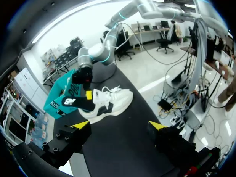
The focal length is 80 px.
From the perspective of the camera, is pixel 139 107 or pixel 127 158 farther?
pixel 139 107

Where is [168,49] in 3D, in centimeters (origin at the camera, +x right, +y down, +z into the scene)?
(195.8, -153.5, 242.1)

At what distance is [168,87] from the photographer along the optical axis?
914 millimetres

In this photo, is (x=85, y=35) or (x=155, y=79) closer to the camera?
(x=155, y=79)

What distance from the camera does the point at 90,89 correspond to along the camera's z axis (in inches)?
14.72

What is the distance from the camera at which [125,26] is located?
254.7cm

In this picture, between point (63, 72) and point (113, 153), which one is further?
point (63, 72)

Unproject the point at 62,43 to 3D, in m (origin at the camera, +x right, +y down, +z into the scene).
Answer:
(-2.116, -1.755, 2.149)

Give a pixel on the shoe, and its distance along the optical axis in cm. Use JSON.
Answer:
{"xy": [108, 104], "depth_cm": 36.7}

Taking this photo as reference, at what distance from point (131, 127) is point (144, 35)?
406.0cm

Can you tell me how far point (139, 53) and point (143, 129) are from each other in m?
2.91

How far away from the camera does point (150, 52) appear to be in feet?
8.34

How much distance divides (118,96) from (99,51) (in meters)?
0.28

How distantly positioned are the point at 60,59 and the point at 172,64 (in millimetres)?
3578

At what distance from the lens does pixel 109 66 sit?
82.3 cm

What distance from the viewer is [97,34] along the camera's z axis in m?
2.52

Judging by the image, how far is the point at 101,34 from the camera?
2.59m

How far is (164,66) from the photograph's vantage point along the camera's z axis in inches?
70.15
